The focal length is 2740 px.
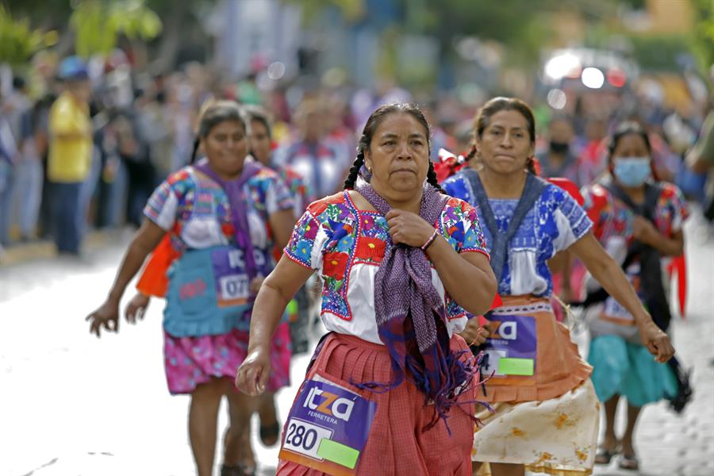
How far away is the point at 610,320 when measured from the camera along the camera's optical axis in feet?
52.0

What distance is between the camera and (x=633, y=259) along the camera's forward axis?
616 inches

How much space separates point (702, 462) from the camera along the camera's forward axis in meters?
15.5

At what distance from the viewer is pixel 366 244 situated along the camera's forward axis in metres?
9.05

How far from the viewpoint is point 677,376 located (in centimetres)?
1545

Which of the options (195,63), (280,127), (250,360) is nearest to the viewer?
(250,360)

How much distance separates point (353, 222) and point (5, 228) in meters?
23.2

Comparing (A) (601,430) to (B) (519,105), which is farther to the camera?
(A) (601,430)

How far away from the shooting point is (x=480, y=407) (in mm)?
12086

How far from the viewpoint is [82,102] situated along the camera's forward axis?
3269 cm

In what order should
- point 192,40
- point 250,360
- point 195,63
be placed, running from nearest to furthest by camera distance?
point 250,360, point 195,63, point 192,40

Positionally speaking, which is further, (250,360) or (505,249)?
(505,249)

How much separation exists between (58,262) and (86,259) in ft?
4.21

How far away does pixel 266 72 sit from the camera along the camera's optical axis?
200 feet

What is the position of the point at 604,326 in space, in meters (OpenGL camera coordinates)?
(1.44, -0.51, -15.91)

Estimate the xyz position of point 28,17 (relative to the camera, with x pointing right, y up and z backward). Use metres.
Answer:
(-6.18, 4.16, -51.72)

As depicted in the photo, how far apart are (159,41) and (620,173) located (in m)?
58.4

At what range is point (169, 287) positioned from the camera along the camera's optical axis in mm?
13680

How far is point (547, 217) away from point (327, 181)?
1749cm

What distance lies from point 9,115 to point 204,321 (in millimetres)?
17797

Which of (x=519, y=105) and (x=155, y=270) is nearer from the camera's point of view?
(x=519, y=105)

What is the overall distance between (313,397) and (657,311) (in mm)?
6439

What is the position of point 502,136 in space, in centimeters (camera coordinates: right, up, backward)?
(63, 44, -1188)
